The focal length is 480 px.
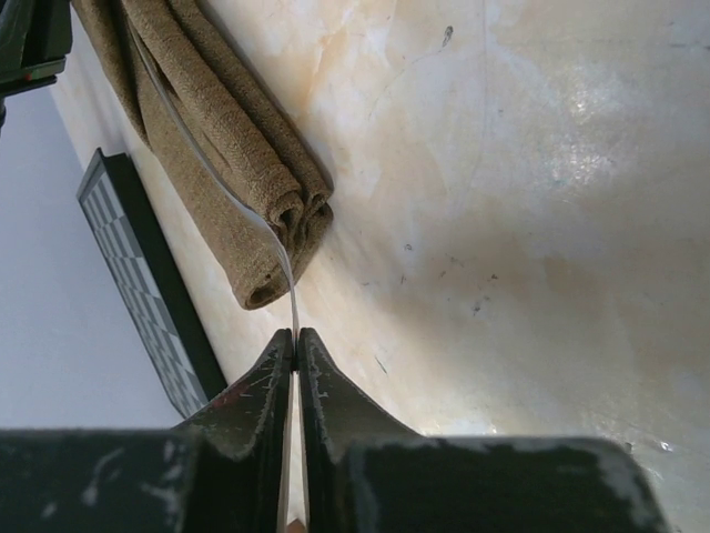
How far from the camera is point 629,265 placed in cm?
8.7

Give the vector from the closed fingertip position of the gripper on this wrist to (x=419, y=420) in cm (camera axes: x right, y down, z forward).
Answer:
(4.0, 3.1, 1.9)

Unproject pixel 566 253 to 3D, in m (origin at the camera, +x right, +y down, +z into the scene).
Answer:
(0.040, -0.002, 0.096)

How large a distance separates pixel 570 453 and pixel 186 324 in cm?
37.4

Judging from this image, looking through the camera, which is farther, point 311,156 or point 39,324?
point 39,324

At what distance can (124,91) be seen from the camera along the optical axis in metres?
0.224

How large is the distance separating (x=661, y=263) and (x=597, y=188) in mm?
16

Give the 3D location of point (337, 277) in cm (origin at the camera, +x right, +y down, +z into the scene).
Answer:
(-0.7, 0.4, 17.1)

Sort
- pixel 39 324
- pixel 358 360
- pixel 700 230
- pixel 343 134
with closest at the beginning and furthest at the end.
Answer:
pixel 700 230, pixel 343 134, pixel 358 360, pixel 39 324

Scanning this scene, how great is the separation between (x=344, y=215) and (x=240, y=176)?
0.036 meters

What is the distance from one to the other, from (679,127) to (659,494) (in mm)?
73

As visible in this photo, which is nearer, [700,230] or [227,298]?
[700,230]

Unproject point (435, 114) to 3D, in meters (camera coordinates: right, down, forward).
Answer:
(0.017, -0.033, 0.107)

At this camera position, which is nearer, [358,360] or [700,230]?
[700,230]

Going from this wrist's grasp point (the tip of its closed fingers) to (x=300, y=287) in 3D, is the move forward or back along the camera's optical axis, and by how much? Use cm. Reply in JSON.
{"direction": "forward", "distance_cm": 5.3}

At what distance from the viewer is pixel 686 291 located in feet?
0.267

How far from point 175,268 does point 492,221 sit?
316mm

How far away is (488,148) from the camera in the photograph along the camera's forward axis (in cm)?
10.0

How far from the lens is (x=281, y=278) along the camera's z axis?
179 mm

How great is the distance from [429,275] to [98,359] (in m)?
0.704

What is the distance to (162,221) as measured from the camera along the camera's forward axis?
0.351 meters

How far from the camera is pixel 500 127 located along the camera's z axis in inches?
3.76

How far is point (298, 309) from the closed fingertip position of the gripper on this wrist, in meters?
0.064

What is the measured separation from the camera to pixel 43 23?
245 millimetres

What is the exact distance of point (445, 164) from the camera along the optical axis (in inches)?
4.36

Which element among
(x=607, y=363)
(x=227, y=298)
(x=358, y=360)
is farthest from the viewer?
(x=227, y=298)

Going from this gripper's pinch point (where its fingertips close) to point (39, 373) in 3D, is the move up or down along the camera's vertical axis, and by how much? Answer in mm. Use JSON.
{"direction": "down", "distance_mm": 132}
